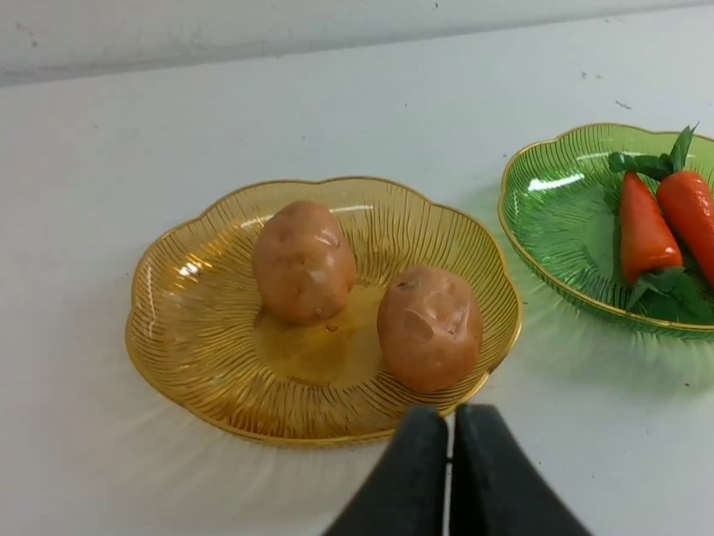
Does the camera see the spot at (164, 40) at a greater distance than the amber plate @ (183, 345)?
Yes.

Estimate depth: the carrots @ (702, 228). Round it.
22 in.

For this image, determine the depth of the spot at (660, 169). Round it.
25 in.

What depth does the camera see the spot at (128, 216) at? Round it.
25 in.

Let me know whether the spot at (323, 319) is farther from the camera than 30 in.
No.

Straight-line distance, the spot at (660, 169) to the amber plate @ (183, 345)? Round it.
16 in.

